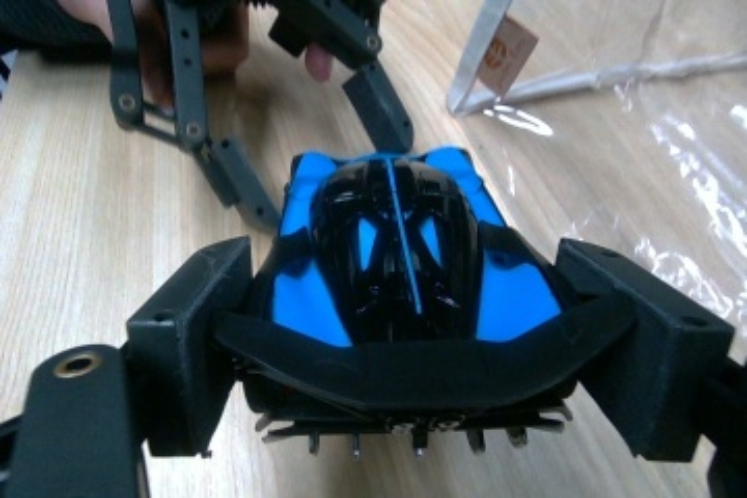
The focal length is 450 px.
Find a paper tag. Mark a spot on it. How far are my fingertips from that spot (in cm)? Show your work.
Where the fingertips would meet: at (391, 283), depth ≈ 11.2 cm
Paper tag: at (513, 40), depth ≈ 18.4 cm
Ahead = object depth - fingertip depth = 18.4 - 11.2 = 7.2 cm
Right of the fingertips ≈ 5.6 cm
Down from the fingertips ≈ -9.5 cm
Straight-line distance = sqrt(ahead^2 + right^2 + down^2) = sqrt(7.2^2 + 5.6^2 + (-9.5)^2) = 13.2 cm
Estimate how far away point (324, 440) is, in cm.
14.1
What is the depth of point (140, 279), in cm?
17.4
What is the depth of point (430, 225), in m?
0.09
